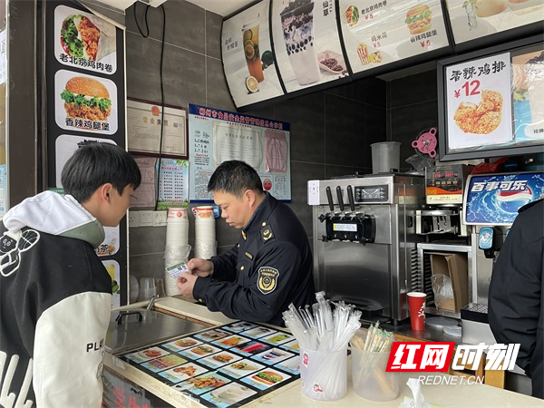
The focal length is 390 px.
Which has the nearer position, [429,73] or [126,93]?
[126,93]

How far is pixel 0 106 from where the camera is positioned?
7.20ft

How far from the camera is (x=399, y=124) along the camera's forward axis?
482 centimetres

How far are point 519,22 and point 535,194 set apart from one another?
0.86m

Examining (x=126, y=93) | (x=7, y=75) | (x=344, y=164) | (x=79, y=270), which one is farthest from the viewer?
(x=344, y=164)

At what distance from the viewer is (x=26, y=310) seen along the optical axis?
997 millimetres

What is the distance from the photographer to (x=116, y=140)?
248cm

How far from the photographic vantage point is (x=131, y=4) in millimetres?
2488

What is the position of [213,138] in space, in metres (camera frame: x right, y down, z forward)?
(-0.48, -0.54, 3.19)

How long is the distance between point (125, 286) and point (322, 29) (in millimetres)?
2119

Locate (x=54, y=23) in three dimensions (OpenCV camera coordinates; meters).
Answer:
(-1.26, -1.05, 2.25)

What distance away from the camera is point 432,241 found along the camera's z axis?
8.79 feet

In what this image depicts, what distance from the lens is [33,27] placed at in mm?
2180

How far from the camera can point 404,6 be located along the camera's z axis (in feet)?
7.18

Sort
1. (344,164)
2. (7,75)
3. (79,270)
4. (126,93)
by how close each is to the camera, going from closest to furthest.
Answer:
(79,270)
(7,75)
(126,93)
(344,164)

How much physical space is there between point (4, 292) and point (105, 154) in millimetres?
501

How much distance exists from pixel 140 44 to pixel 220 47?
28.4 inches

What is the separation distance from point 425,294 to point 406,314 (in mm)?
206

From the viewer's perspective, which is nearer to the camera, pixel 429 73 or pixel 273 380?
pixel 273 380

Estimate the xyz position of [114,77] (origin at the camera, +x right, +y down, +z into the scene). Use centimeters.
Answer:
(-101, -81, 249)

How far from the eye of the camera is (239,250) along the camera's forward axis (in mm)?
2236

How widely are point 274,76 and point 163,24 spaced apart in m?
0.92

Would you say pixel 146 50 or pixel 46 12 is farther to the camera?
pixel 146 50
